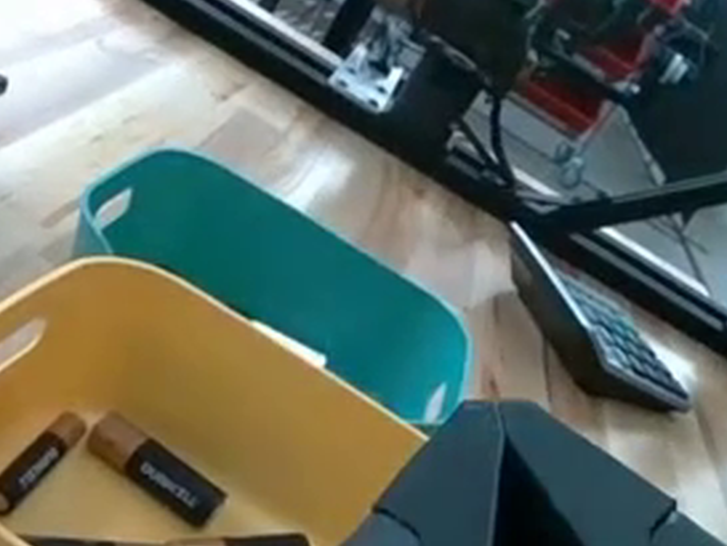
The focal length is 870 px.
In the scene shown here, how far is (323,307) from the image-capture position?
38.6cm

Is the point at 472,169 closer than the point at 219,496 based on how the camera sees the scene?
No

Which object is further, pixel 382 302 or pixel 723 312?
pixel 723 312

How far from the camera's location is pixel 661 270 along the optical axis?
2.560 feet

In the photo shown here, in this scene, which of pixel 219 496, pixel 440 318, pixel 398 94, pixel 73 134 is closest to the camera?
pixel 219 496

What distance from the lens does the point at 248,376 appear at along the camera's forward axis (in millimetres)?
295

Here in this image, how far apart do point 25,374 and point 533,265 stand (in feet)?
1.25

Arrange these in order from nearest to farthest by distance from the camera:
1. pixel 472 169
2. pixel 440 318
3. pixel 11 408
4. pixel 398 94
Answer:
pixel 11 408
pixel 440 318
pixel 472 169
pixel 398 94

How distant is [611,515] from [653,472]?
461 mm

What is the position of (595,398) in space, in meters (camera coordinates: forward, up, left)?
(0.542, -0.080, -0.149)

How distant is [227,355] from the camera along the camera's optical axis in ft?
0.97

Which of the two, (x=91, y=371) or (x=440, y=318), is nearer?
(x=91, y=371)

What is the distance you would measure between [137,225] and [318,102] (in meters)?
0.37

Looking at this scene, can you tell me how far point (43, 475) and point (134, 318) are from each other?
5.8cm

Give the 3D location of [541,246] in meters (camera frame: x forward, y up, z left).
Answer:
(0.730, 0.023, -0.153)

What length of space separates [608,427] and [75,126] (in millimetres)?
352

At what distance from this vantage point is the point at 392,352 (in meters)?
0.38

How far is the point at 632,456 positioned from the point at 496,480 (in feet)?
1.49

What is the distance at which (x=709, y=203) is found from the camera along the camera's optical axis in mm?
696

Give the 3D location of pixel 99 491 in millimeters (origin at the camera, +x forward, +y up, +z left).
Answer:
(283, -71, 84)

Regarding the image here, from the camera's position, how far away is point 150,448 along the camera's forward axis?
0.29m

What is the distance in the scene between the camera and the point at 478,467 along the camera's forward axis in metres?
0.08

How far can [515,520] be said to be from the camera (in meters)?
0.09
